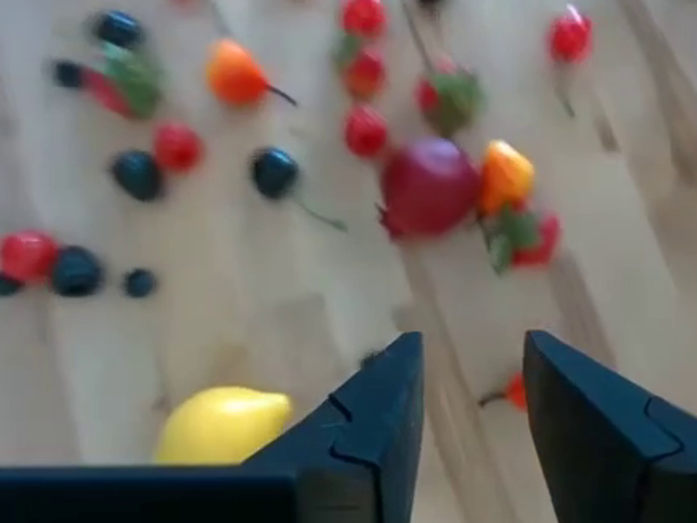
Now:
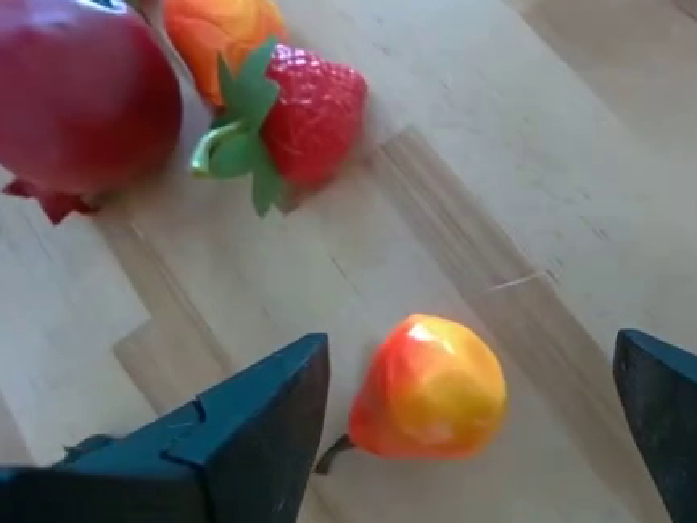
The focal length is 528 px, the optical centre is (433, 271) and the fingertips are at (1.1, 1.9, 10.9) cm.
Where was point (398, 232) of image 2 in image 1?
[549, 303]
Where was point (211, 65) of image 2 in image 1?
[496, 198]
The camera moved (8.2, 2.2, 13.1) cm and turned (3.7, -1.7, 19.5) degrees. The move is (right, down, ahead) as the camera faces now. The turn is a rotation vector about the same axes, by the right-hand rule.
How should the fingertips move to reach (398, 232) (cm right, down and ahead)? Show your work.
Same point in image 1: (549, 303)
Lens distortion: small
With the camera's turn undone = (549, 303) rotated by (-3.7, 1.7, -19.5) degrees = (576, 293)
Parallax in x = 576 - 398 = 178 px
Pixels from centre = 576 - 433 = 143 px
Depth = (focal length · move right - pixels from centre · move ahead) / parallax = (528 · 8.2 - 143 · 13.1) / 178 = (4329.6 - 1873.3) / 178 = 2456.3 / 178 = 13.8 cm
Right of the camera = (x - centre x) · depth / focal length = (398 - 433) · 13.8 / 528 = -0.9 cm
Down from the camera = (y - centre y) · depth / focal length = (232 - 271) · 13.8 / 528 = -1.0 cm
Offset = (right, down, depth) - fingertips = (-0.9, -1.0, 13.8) - (1.1, 1.9, 10.9) = (-2.0, -2.9, 2.9) cm
Between the fingers? no
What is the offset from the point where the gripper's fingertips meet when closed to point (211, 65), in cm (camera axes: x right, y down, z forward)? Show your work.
Same point in image 1: (496, 198)
Lens distortion: small
With the camera's turn undone = (496, 198) rotated by (-3.7, 1.7, -19.5) degrees = (489, 212)
Parallax in x = 489 - 211 = 278 px
Pixels from centre = 489 - 433 = 56 px
Depth = (focal length · move right - pixels from centre · move ahead) / parallax = (528 · 8.2 - 56 · 13.1) / 278 = (4329.6 - 733.6) / 278 = 3596 / 278 = 12.9 cm
Right of the camera = (x - centre x) · depth / focal length = (211 - 433) · 12.9 / 528 = -5.4 cm
Down from the camera = (y - centre y) · depth / focal length = (65 - 271) · 12.9 / 528 = -5.0 cm
Offset = (right, down, depth) - fingertips = (-5.4, -5.0, 12.9) - (1.1, 1.9, 10.9) = (-6.5, -6.9, 2.0) cm
Between the fingers? no
